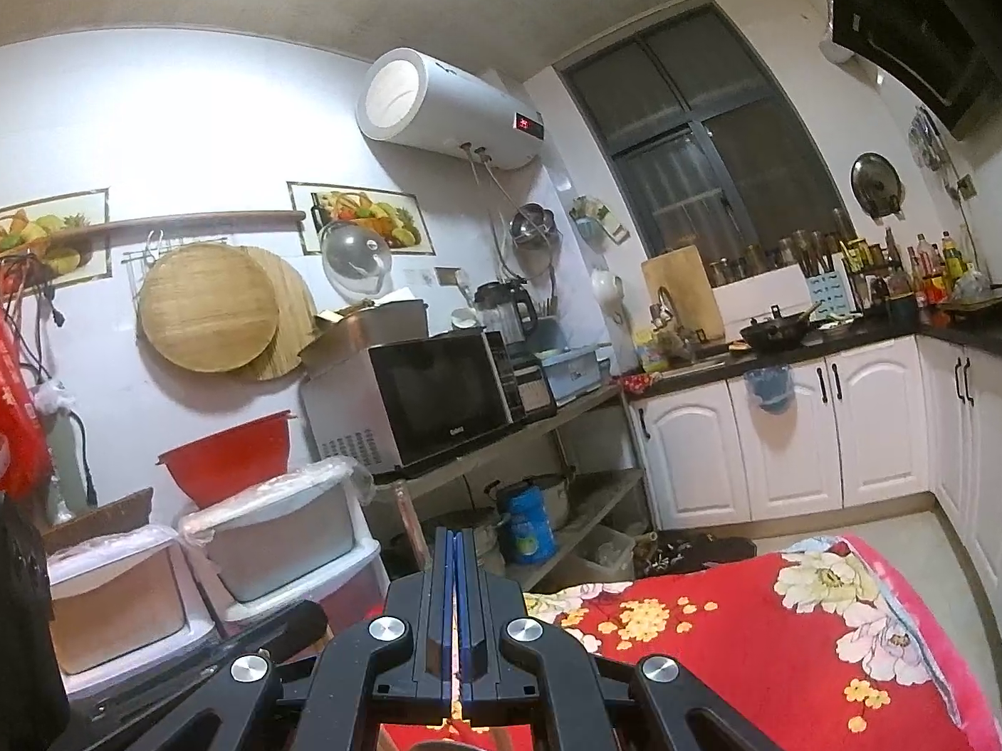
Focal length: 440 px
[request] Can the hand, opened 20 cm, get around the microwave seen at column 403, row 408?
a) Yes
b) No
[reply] b)
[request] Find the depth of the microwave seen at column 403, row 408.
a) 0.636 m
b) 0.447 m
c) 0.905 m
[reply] c)
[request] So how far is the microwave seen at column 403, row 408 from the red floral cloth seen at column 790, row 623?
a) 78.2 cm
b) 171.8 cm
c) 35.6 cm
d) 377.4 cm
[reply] a)
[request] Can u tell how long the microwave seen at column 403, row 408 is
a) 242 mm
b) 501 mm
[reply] b)
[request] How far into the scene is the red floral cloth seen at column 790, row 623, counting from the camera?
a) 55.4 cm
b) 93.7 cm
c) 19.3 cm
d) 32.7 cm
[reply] d)
